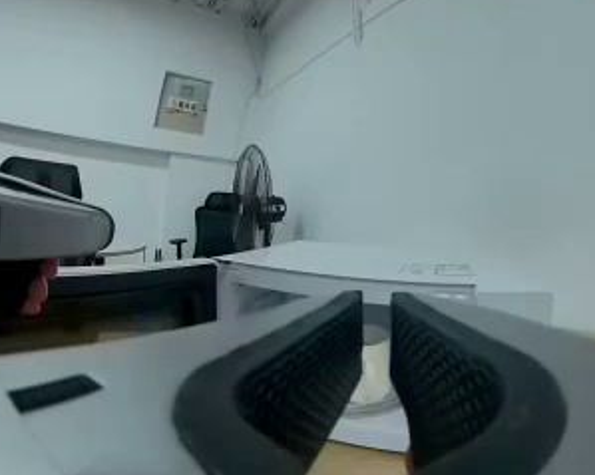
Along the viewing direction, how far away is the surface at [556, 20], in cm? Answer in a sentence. From where the picture was taken, the surface at [556, 20] is about 51.6 centimeters away.
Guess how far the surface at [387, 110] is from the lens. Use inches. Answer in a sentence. From the lens, the surface at [387, 110] is about 48.3 inches away.
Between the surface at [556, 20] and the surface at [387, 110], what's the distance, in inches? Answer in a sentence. From the surface at [556, 20] to the surface at [387, 110] it is 31.7 inches.
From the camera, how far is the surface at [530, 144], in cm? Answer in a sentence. The range from the camera to the surface at [530, 144] is 68.2 centimeters.
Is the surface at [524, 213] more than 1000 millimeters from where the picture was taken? nope
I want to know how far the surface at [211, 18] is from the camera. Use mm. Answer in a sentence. Measured from the camera, the surface at [211, 18] is 2497 millimeters away.
